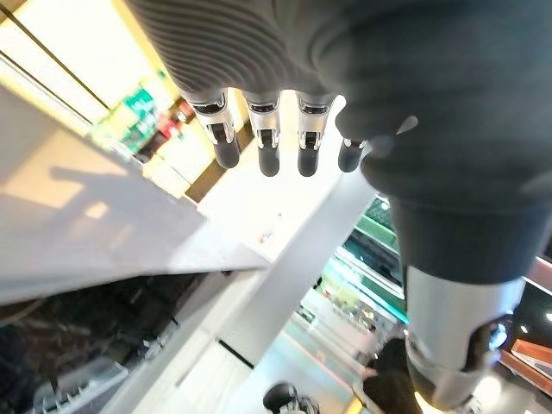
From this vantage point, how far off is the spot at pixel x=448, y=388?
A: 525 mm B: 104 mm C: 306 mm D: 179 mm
B

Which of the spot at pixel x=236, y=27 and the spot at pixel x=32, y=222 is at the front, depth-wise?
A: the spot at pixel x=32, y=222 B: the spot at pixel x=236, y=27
B

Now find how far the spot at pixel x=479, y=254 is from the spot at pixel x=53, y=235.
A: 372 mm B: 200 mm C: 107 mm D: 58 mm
B

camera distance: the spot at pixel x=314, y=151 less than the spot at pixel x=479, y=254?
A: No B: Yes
A

